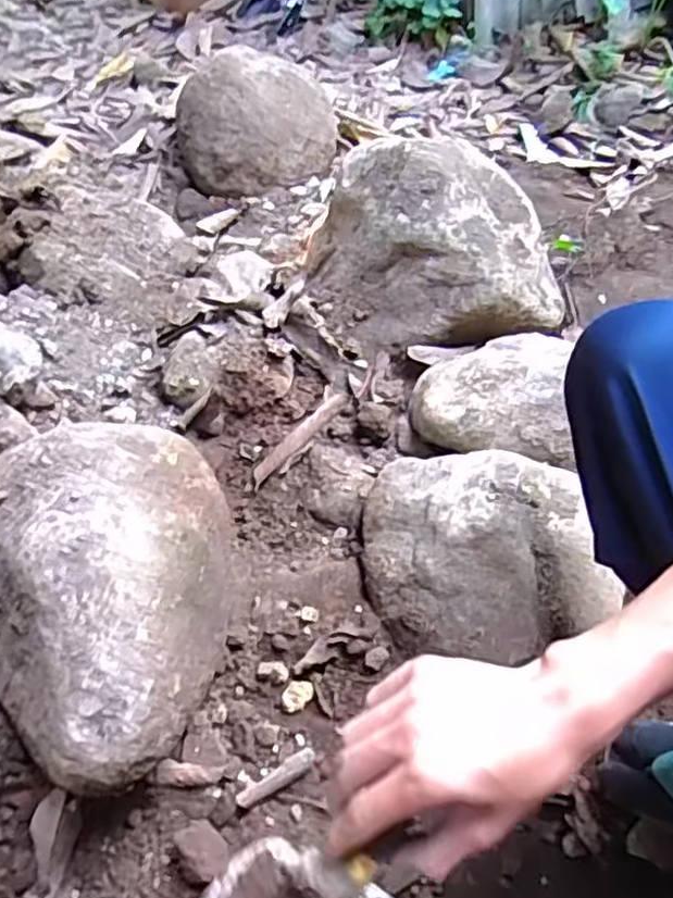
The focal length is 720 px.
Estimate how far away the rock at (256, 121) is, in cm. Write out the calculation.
Endpoints: (174, 121), (337, 121)
True size ≈ 26.2 cm
Size in the image = 337 − 174 = 163 px
Distance = focal length × true size ÷ size in the image = 720 × 26.2 ÷ 163 = 115.7 cm
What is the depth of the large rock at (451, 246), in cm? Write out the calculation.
Endpoints: (304, 286), (559, 286)
True size ≈ 32.4 cm
Size in the image = 559 − 304 = 255 px
Distance = focal length × true size ÷ size in the image = 720 × 32.4 ÷ 255 = 91.5 cm
